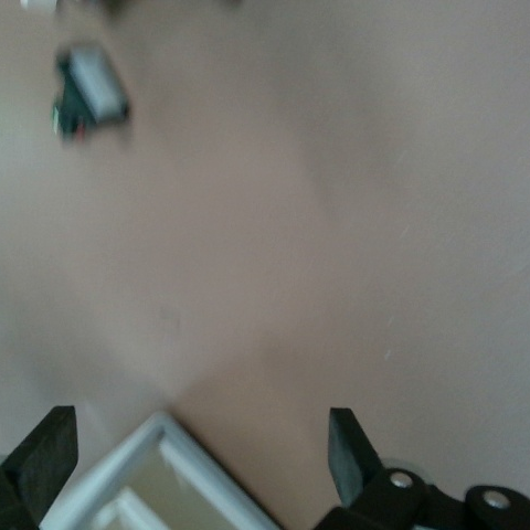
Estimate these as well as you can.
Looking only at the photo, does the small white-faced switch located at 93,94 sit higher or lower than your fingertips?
Higher.

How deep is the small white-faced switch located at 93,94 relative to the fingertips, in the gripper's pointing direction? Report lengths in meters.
0.128 m.

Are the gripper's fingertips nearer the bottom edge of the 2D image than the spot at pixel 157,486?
No.

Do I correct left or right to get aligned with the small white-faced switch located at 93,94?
Left.

